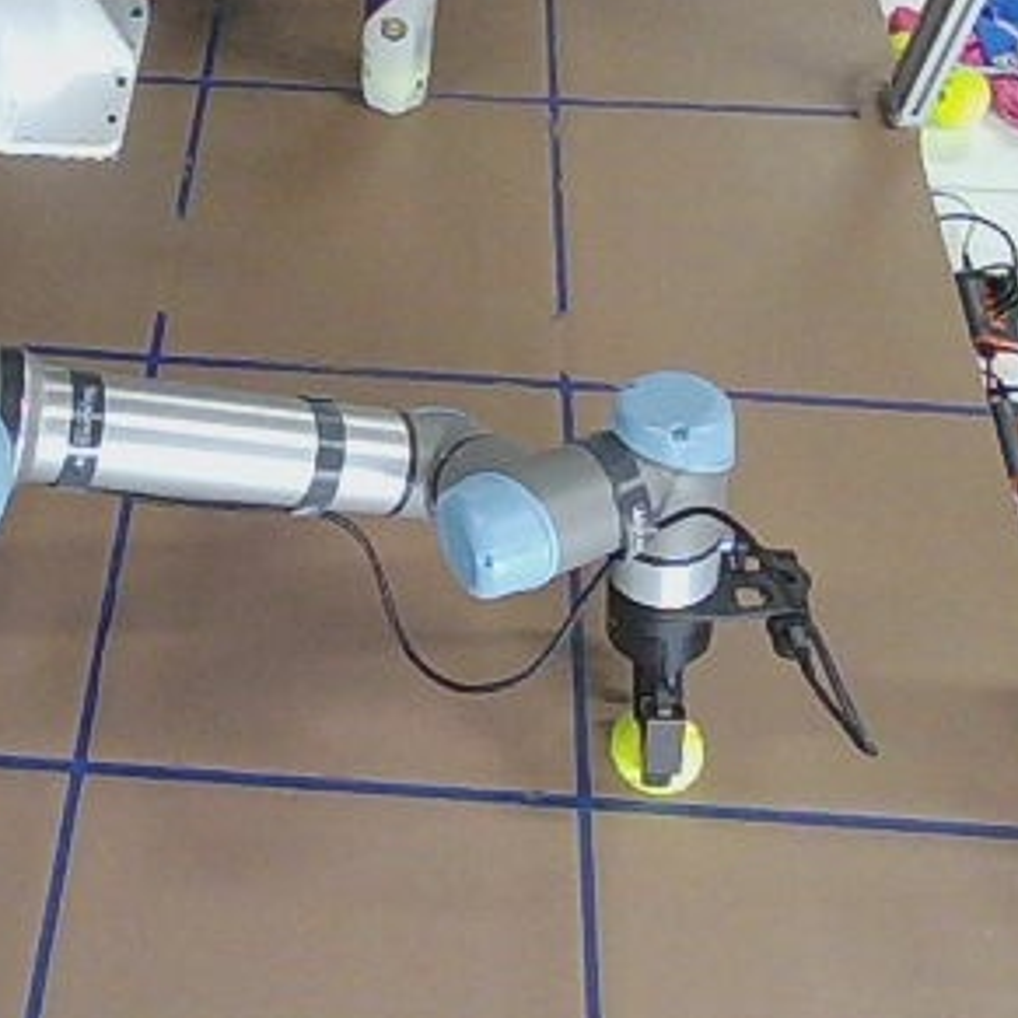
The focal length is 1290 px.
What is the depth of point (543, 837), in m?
0.994
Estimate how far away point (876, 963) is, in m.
0.940
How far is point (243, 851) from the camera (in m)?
0.985
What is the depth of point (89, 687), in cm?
106.1
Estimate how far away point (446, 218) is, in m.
1.364
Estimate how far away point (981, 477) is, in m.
1.182
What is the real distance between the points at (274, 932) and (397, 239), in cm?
69.7
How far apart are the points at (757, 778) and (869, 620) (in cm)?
18.3
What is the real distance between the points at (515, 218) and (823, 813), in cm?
65.3
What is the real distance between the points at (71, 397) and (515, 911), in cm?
51.1
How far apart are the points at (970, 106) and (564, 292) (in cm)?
63.6
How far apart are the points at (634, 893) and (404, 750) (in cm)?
20.2
